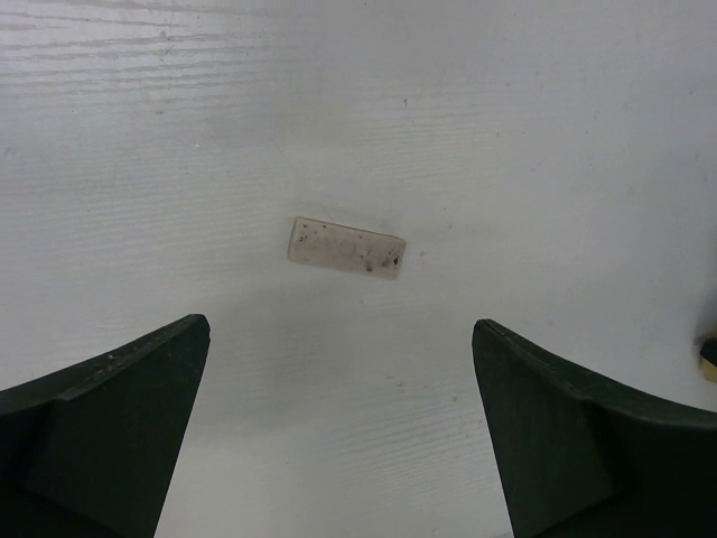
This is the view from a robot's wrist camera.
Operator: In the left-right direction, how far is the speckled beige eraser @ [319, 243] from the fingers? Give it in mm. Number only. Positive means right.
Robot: -10
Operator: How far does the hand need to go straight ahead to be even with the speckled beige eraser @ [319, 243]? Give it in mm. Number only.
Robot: 56
